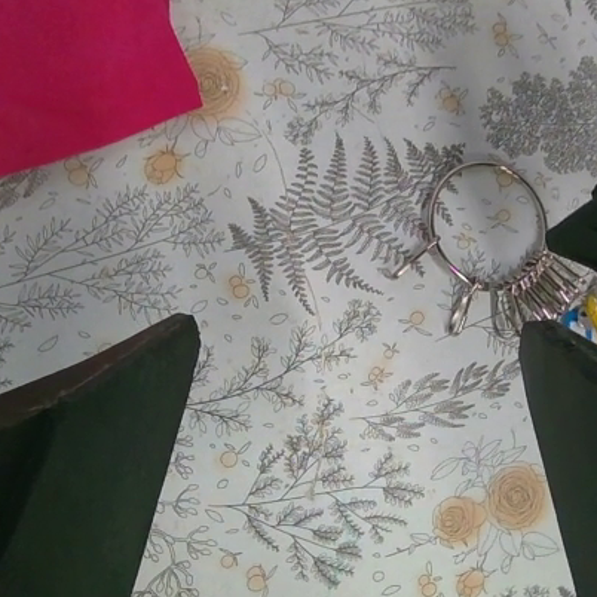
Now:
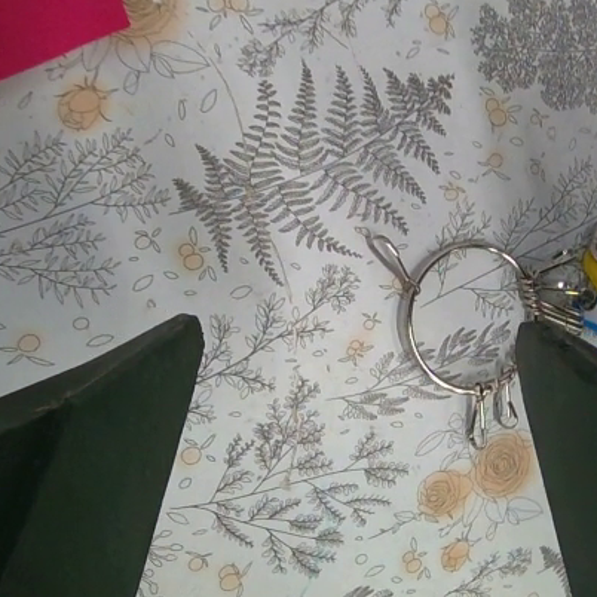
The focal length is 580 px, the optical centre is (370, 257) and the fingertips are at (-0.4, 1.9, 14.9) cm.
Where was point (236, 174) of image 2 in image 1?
[279, 221]
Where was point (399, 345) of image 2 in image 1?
[416, 374]
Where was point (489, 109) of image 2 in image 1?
[496, 172]
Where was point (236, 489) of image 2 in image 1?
[266, 494]
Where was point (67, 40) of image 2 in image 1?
[155, 117]
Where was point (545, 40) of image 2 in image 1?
[546, 116]
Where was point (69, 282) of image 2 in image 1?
[141, 303]
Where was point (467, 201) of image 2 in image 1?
[478, 249]
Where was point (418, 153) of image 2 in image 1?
[433, 208]
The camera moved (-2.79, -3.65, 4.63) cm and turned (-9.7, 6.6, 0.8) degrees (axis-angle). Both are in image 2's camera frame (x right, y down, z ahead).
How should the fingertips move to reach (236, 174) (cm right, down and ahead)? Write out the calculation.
In image 1: (279, 221)
Lens distortion: small
With the camera's turn undone = (279, 221) rotated by (9.7, -6.6, -0.8) degrees = (204, 120)
Parallax in y = 120 - 174 = -54 px
Pixels from centre = 120 - 257 = -137 px
Depth = (focal length * move down - pixels from centre * move ahead) / parallax = (580 * (-3.65) - (-137) * 4.63) / (-54) = (-2117 - (-634.31)) / (-54) = -1482.69 / (-54) = 27.5 cm
Right of the camera = (x - centre x) * depth / focal length = (236 - 370) * 27.5 / 580 = -6.4 cm
Down from the camera = (y - centre y) * depth / focal length = (174 - 257) * 27.5 / 580 = -3.9 cm
Offset = (right, down, depth) - fingertips = (-6.4, -3.9, 27.5) - (-0.4, 1.9, 14.9) = (-6.0, -5.8, 12.6) cm
Between the fingers? no
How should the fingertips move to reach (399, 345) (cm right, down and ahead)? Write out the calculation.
In image 1: (416, 374)
Lens distortion: small
With the camera's turn undone = (416, 374) rotated by (9.7, -6.6, -0.8) degrees = (350, 274)
Parallax in y = 274 - 345 = -71 px
Pixels from centre = 274 - 257 = 17 px
Depth = (focal length * move down - pixels from centre * move ahead) / parallax = (580 * (-3.65) - 17 * 4.63) / (-71) = (-2117 - 78.71) / (-71) = -2195.71 / (-71) = 30.9 cm
Right of the camera = (x - centre x) * depth / focal length = (399 - 370) * 30.9 / 580 = 1.5 cm
Down from the camera = (y - centre y) * depth / focal length = (345 - 257) * 30.9 / 580 = 4.7 cm
Offset = (right, down, depth) - fingertips = (1.5, 4.7, 30.9) - (-0.4, 1.9, 14.9) = (1.9, 2.8, 16.0) cm
Between the fingers? no
